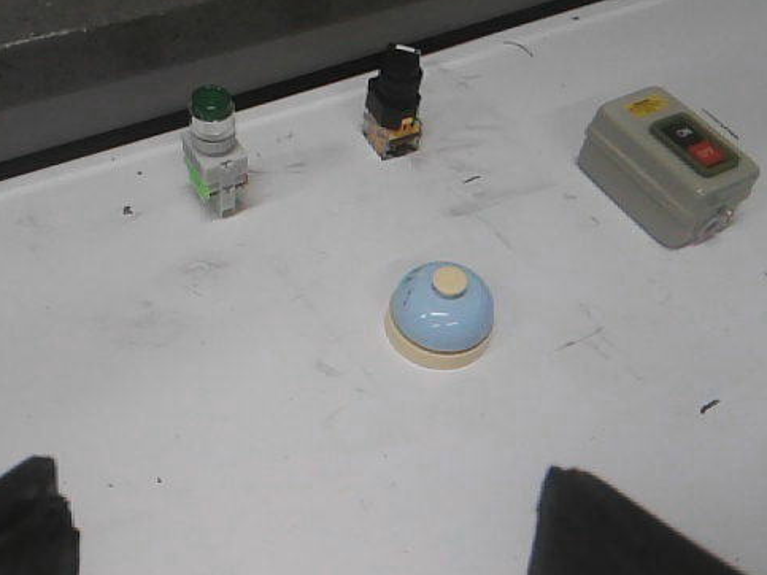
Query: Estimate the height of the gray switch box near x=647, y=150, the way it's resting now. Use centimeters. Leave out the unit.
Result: 5.4
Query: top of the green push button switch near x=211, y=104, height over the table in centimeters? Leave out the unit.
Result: 8.2
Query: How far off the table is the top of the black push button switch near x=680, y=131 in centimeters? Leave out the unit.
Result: 5.4
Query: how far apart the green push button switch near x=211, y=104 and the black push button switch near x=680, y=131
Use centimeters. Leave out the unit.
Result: 29.3
